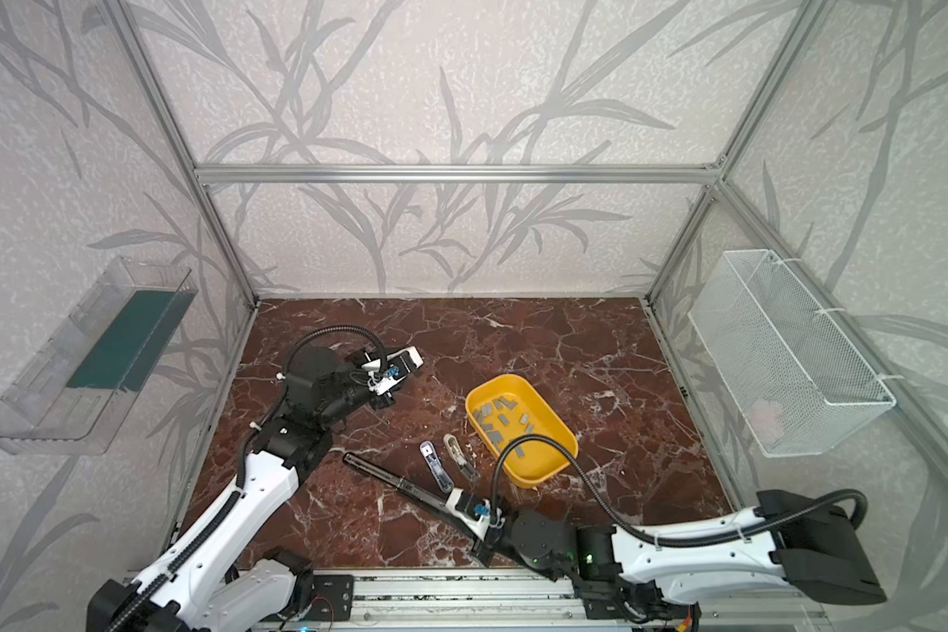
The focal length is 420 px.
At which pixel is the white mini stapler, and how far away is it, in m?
(458, 454), 0.907 m
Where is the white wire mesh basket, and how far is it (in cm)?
(818, 399), 60.9 cm
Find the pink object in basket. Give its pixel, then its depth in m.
(768, 417), 0.745 m
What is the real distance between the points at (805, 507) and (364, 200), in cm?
96.7
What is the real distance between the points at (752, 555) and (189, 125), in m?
1.175
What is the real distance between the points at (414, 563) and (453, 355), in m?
0.496
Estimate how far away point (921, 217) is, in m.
0.597
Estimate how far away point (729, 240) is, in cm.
98.7
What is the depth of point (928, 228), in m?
0.590
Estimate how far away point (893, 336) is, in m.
0.634
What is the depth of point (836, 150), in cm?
72.0
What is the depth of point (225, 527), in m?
0.454
